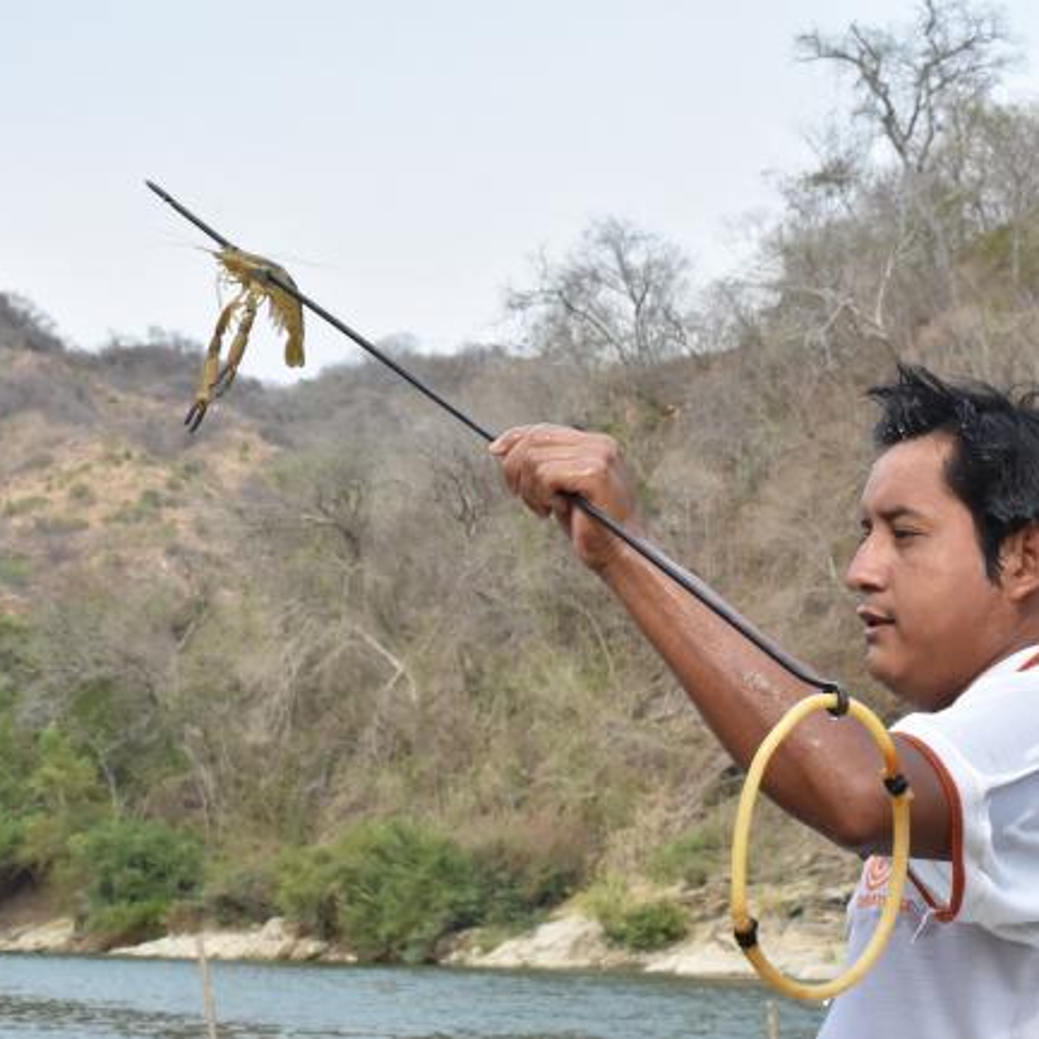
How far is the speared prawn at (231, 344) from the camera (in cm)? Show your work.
Edge pixels: (222, 246), (193, 431)
Physical span ≈ 26.4 cm
Span in pixels = √((222 − 193)² + (431 − 246)²) = 187 px
Focal length ≈ 2250 px
Distance from the camera = focal length × physical span ÷ span in pixels = 2250 × 26.4 ÷ 187 = 317.6 cm
